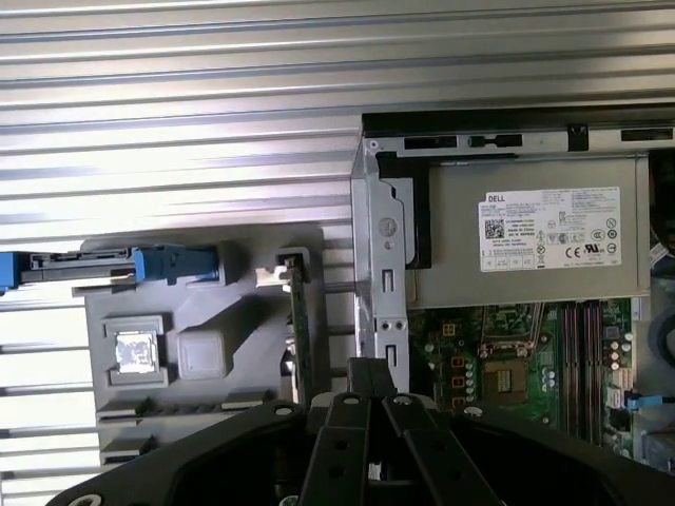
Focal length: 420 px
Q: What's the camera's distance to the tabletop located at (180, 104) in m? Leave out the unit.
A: 0.372
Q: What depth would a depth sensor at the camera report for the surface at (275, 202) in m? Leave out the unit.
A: 0.376
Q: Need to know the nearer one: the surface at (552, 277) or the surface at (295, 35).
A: surface at (552, 277)
